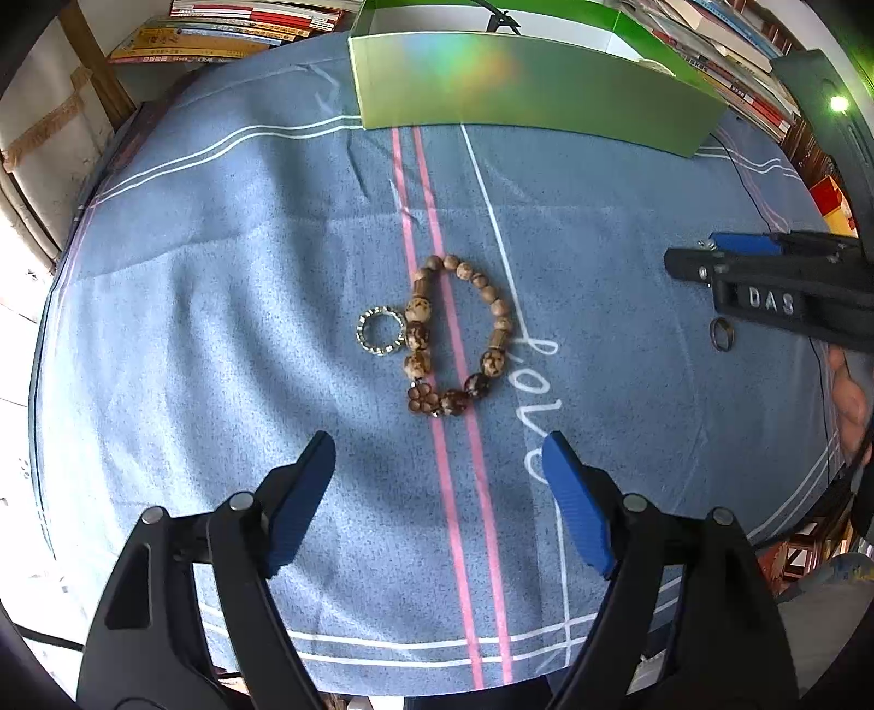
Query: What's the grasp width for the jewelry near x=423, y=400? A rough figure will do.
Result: 2 in
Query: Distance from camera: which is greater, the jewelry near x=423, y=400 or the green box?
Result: the green box
